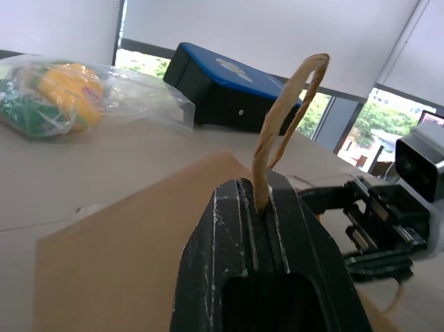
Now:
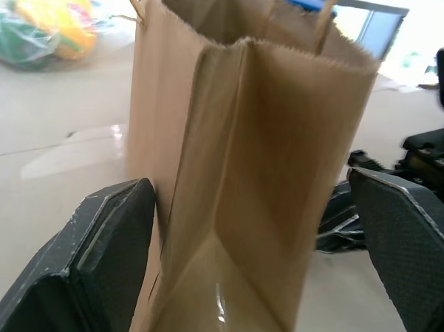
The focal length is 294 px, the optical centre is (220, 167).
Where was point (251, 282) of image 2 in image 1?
out of view
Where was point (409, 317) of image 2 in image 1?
on the gripper
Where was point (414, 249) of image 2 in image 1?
on the gripper
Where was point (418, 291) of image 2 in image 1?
on the gripper
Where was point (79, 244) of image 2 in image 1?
on the gripper
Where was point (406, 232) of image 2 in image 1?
on the gripper
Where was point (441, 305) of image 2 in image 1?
on the gripper
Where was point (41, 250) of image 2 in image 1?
on the gripper
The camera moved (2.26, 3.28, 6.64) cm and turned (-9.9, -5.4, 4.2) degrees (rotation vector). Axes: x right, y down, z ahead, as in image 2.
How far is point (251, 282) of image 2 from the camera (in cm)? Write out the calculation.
Same point in image 1: out of view, so can't triangulate
Depth by eye ≈ 13.0 cm
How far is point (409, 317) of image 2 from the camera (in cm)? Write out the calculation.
Same point in image 1: it moves with the camera, so can't triangulate
Depth by eye ≈ 6.9 cm
